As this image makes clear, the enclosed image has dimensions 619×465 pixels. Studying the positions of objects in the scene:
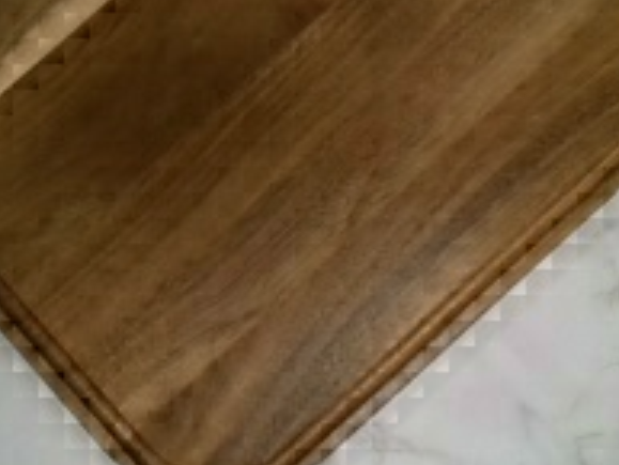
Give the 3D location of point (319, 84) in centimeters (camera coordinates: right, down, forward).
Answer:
(0.4, -6.8, 45.2)

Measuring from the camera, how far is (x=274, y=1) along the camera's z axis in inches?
17.91

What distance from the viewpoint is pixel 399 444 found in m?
0.46

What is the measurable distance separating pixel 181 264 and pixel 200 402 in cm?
6.2

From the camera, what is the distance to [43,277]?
449 millimetres

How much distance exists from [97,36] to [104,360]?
15.0 cm

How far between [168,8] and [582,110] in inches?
7.73

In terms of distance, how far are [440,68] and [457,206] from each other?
0.06 m

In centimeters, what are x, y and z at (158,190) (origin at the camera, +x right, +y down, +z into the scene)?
(-6.9, -1.9, 45.0)

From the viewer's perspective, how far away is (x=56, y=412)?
457 mm

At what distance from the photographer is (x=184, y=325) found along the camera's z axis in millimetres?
447

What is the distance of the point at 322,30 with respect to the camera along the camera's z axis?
45.4 centimetres

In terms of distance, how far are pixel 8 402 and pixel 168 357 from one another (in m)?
0.08

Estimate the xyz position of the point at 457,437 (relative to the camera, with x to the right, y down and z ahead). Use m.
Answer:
(0.067, 0.093, 0.458)

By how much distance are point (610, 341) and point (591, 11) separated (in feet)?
0.50

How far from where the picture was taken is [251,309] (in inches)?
17.60

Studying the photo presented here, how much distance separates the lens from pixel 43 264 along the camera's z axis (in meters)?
0.45

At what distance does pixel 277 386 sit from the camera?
44.5 cm
